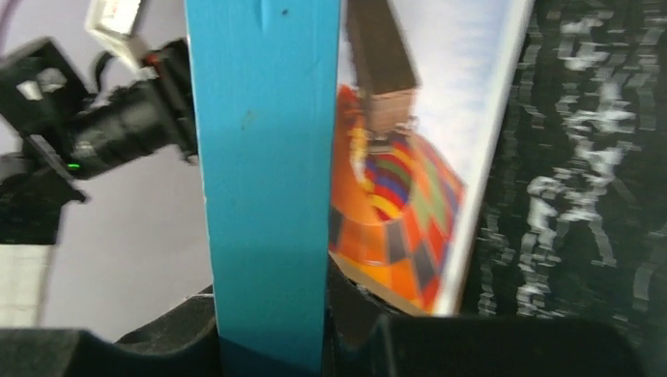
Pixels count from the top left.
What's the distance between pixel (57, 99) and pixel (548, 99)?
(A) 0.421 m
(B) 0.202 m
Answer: A
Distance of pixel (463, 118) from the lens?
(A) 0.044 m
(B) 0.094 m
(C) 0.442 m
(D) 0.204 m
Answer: C
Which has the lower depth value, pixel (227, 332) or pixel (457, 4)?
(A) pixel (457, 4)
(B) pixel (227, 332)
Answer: B
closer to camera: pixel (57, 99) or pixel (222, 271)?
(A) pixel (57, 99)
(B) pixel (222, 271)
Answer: B
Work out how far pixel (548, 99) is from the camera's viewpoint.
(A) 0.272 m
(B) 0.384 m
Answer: B
